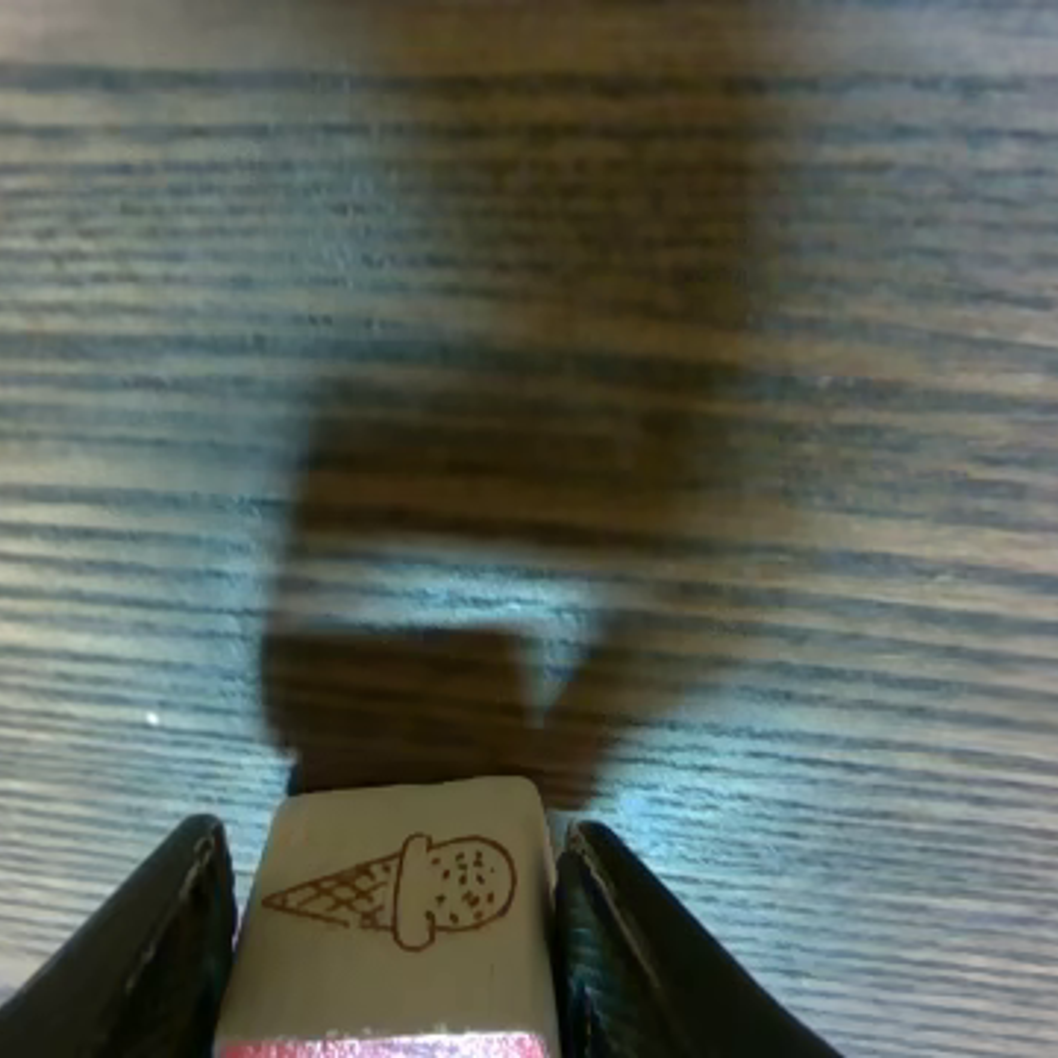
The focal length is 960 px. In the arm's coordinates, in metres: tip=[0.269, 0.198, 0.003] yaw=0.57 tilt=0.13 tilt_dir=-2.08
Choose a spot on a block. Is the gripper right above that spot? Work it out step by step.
Block: pixel (392, 965)
Going straight down, the gripper lands at: (392, 875)
Error right in the picture ≈ 0.002 m
Error up in the picture ≈ 0.005 m (measured parallel to the ground, though from here the point appears below the landing spot)
Picture right, in the arm's axes = (cos(yaw), sin(yaw)) = (cos(0.57), sin(0.57)) = (0.842, 0.540)
Picture up, in the arm's axes = (-sin(yaw), cos(yaw)) = (-0.540, 0.842)
Move = error right × picture right + error up × picture up = 0.002 × (0.842, 0.540) + 0.005 × (-0.540, 0.842) = (-0.001, 0.005) m
Target = tip + move = (0.269, 0.198) + (-0.001, 0.005) = (0.268, 0.203) m
Distance to move = √((-0.001)² + 0.005²) = 0.005 m
Lined up (within 0.02 m)? 0.005 < 0.02, so yes
